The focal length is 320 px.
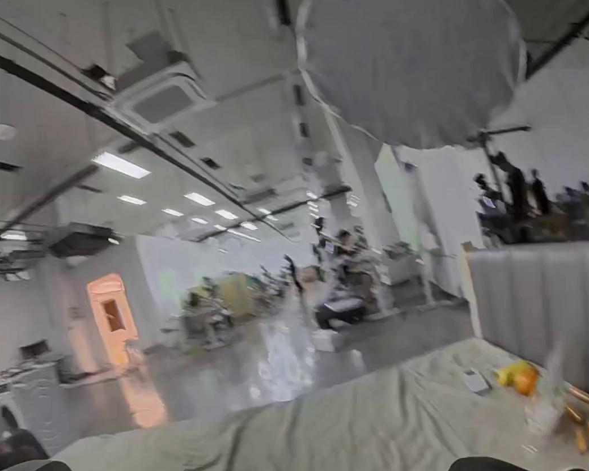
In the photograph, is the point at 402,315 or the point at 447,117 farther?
the point at 402,315

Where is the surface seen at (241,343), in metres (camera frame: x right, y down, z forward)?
(-0.912, 1.860, 5.315)

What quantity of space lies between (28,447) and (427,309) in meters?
4.104

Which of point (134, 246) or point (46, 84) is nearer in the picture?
point (46, 84)

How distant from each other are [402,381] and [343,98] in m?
1.108

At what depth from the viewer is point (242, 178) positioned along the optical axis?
878.5 cm

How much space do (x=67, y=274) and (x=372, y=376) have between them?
8.266 metres

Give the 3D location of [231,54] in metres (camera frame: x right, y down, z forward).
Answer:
(-1.100, -3.577, 5.676)

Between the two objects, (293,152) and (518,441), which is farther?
(293,152)

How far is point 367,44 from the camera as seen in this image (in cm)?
106.0

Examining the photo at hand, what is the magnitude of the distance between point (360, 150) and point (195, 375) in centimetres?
517.2

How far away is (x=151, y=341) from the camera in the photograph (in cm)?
667.4

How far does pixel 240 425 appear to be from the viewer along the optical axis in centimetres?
97.5

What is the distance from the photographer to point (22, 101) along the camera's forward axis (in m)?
4.020

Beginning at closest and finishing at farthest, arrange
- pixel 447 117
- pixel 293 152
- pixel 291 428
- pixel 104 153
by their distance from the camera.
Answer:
1. pixel 291 428
2. pixel 447 117
3. pixel 104 153
4. pixel 293 152

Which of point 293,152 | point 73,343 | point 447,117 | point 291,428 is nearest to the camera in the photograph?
point 291,428

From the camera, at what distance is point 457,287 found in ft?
11.639

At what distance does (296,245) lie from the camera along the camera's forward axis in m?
7.965

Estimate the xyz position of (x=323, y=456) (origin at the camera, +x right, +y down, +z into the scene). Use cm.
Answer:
(8.7, 54.4, 67.1)

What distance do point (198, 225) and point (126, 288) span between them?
8.015ft

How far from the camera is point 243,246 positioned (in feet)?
26.419

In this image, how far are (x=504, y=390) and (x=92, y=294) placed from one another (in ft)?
27.349

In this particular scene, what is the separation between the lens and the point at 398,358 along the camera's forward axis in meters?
2.446
